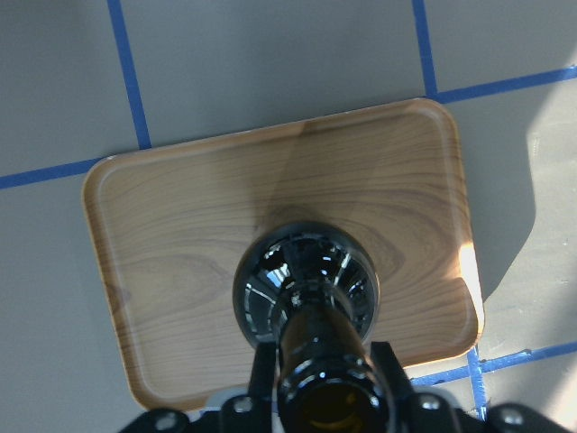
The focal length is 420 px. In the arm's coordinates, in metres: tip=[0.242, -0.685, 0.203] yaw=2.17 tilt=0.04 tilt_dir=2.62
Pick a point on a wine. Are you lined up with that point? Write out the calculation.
Wine: pixel (306, 271)
Going straight down, the gripper lands at: (298, 263)
Gap right in the image ≈ -0.004 m
Gap up in the image ≈ 0.029 m
Image right, in the arm's axes = (cos(yaw), sin(yaw)) = (cos(2.17), sin(2.17)) = (-0.564, 0.826)
Image up, in the arm's axes = (-sin(yaw), cos(yaw)) = (-0.826, -0.564)
Move = gap right × image right + gap up × image up = -0.004 × (-0.564, 0.826) + 0.029 × (-0.826, -0.564) = (-0.022, -0.020) m
Goal = tip + move = (0.242, -0.685) + (-0.022, -0.020) = (0.220, -0.705) m
Distance to move = √((-0.022)² + (-0.020)²) = 0.030 m
Lined up (within 0.02 m)? 0.030 ≥ 0.02, so no
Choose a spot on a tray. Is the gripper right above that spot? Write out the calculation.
Tray: pixel (181, 225)
Going straight down, the gripper lands at: (298, 263)
Gap right in the image ≈ -0.099 m
Gap up in the image ≈ 0.035 m
Image right, in the arm's axes = (cos(yaw), sin(yaw)) = (cos(2.17), sin(2.17)) = (-0.564, 0.826)
Image up, in the arm's axes = (-sin(yaw), cos(yaw)) = (-0.826, -0.564)
Move = gap right × image right + gap up × image up = -0.099 × (-0.564, 0.826) + 0.035 × (-0.826, -0.564) = (0.027, -0.102) m
Goal = tip + move = (0.242, -0.685) + (0.027, -0.102) = (0.269, -0.787) m
Distance to move = √(0.027² + (-0.102)²) = 0.106 m
Lined up (within 0.02 m)? 0.106 ≥ 0.02, so no
